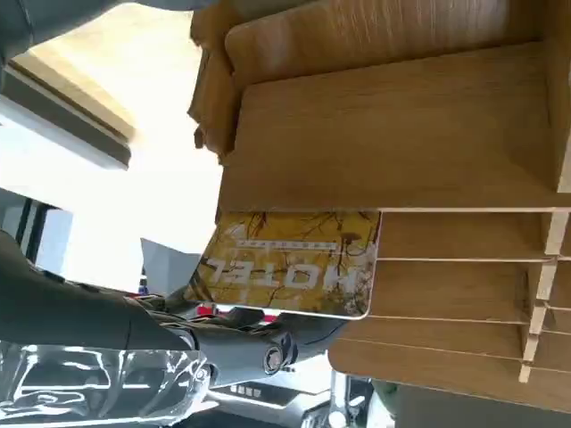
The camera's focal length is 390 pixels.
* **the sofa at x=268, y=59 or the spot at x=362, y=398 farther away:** not in the image
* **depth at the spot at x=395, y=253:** 136 millimeters
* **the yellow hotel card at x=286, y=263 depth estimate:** 111 millimeters
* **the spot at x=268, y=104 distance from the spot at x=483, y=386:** 171 millimeters
